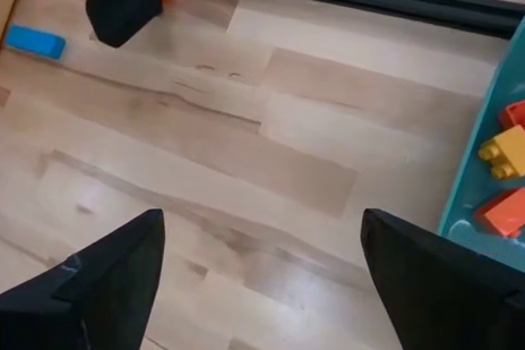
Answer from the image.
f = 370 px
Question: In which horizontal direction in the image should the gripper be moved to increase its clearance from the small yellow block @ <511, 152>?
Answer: left

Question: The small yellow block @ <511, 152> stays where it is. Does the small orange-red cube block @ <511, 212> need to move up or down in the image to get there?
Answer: up

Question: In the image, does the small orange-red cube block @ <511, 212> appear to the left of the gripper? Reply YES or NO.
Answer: NO

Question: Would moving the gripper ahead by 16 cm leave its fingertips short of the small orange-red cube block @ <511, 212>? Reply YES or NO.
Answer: NO

